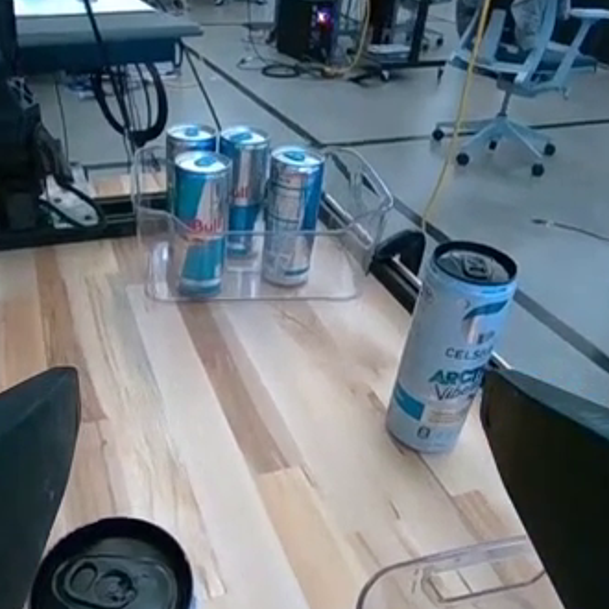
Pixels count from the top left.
How far laterally do the gripper fingers have to travel to be aligned with the soda can at (467, 288)? No need to be exact. Use a full sentence.
The horizontal offset in the image from the tool tip to the soda can at (467, 288) is 142 millimetres right.
How much distance separates the camera from the soda can at (467, 288)? No need to be exact. Use a full sentence.
By my estimate, the soda can at (467, 288) is 377 millimetres from the camera.
